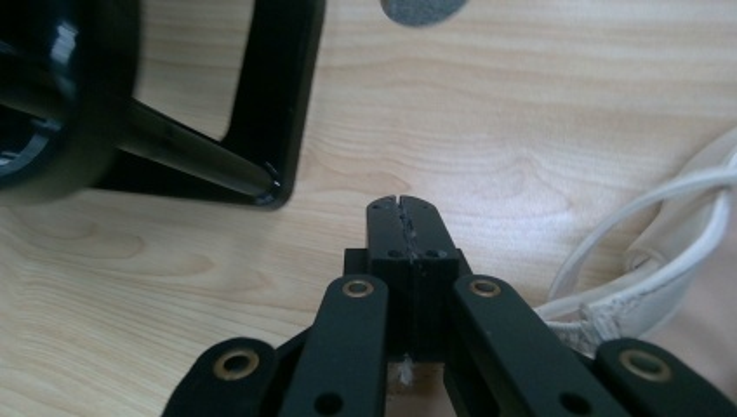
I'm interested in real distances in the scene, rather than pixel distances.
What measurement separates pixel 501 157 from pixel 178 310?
0.590ft

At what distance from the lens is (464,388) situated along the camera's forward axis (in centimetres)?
7.2

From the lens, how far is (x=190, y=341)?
0.195m

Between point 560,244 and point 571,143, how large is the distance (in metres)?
0.042

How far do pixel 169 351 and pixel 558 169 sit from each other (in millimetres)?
209

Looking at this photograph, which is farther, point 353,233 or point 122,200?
point 122,200

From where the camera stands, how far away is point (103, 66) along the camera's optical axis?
0.299 feet

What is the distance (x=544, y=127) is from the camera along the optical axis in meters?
0.158

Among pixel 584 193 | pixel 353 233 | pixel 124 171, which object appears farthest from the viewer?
pixel 124 171

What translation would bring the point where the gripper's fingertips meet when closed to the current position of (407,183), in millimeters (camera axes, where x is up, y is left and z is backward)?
(20, -10, -60)

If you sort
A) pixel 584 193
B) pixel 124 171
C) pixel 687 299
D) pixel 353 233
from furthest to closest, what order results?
1. pixel 124 171
2. pixel 353 233
3. pixel 584 193
4. pixel 687 299

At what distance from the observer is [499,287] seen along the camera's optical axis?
0.075 meters

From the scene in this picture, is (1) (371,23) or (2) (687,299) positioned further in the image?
(1) (371,23)

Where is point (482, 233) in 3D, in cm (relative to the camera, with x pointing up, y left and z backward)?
(-1.0, -4.9, -15.8)

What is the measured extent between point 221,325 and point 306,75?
135 mm

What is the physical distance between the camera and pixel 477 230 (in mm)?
159

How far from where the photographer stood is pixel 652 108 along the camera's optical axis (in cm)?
14.7

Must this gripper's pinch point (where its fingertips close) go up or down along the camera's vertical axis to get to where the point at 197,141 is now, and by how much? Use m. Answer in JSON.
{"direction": "up", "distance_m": 0.033}

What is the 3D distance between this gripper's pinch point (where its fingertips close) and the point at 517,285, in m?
0.068

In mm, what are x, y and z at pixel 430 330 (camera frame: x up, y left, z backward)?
(-27, -14, -83)

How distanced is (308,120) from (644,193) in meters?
0.151

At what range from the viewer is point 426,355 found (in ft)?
0.274

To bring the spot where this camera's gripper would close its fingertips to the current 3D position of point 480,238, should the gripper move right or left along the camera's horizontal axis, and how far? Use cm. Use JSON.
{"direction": "right", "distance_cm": 3.9}

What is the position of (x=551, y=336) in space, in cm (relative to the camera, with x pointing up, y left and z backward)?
(-2.0, -3.0, -6.1)

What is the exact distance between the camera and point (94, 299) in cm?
22.0

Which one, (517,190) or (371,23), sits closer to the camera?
(517,190)

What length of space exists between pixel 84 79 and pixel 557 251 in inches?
6.37
